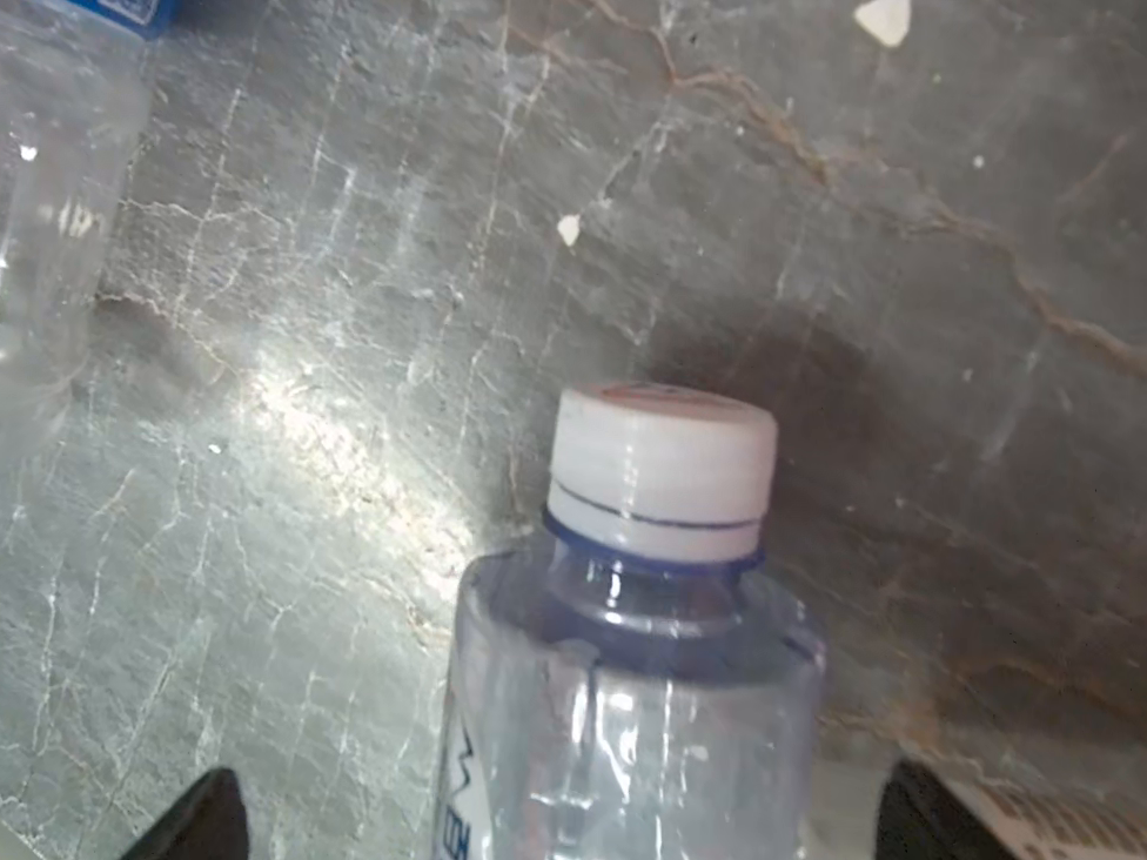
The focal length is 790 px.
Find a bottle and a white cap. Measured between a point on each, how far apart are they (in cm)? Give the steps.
Bottle: at (639, 662), depth ≈ 10.1 cm
White cap: at (663, 456), depth ≈ 10.4 cm
Difference in the image plane ≈ 2.4 cm
Depth difference = 10.4 - 10.1 = 0.3 cm
Straight-line distance = √(difference in the image plane² + depth difference²) = √(2.4² + 0.3²) = 2.4 cm
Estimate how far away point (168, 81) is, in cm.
15.5
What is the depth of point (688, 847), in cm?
9.9
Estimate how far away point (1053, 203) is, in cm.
13.3
